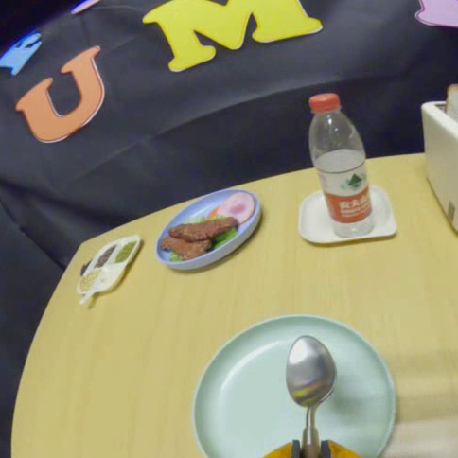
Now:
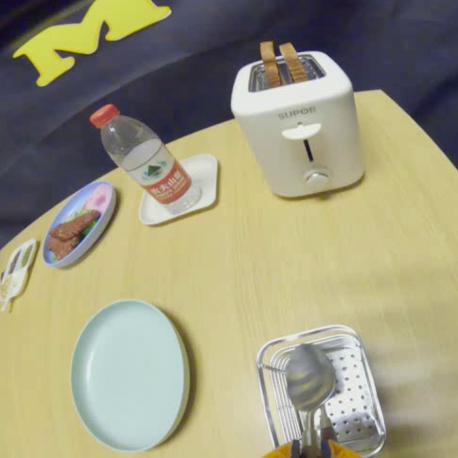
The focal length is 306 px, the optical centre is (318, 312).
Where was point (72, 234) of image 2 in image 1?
[204, 236]
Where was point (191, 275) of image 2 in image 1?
[380, 301]
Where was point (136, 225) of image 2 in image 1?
[294, 241]
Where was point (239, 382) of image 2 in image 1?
[445, 417]
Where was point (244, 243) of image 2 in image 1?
[437, 277]
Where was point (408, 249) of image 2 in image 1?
out of view
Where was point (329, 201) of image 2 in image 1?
out of view
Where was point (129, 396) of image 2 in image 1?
[283, 428]
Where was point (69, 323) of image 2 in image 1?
[188, 331]
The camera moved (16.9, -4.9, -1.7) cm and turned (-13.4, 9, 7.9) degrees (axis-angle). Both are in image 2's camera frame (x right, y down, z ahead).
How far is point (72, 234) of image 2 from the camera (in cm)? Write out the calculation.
Same point in image 1: (204, 236)
Lens distortion: too large to triangulate
Depth ~ 39.2 cm
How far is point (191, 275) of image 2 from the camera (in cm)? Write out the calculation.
Same point in image 1: (380, 301)
Lens distortion: too large to triangulate
Depth ~ 36.0 cm
